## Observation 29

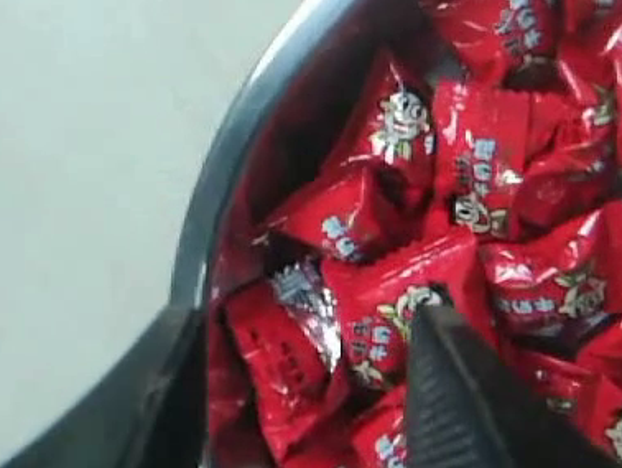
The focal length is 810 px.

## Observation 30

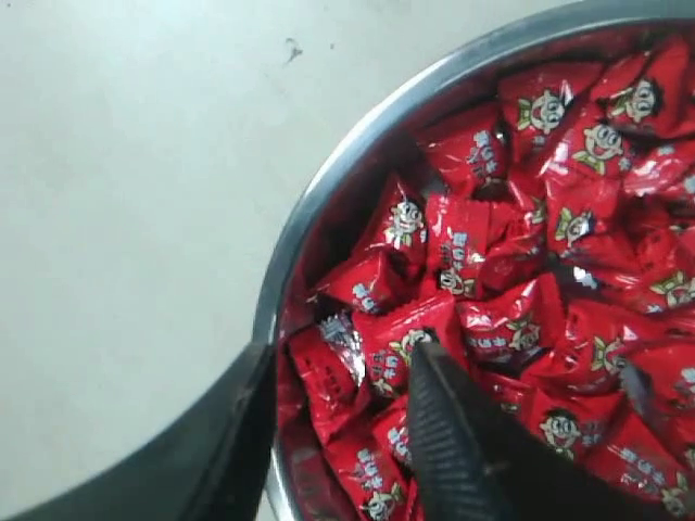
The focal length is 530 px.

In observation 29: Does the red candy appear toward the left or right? right
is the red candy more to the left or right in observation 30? right
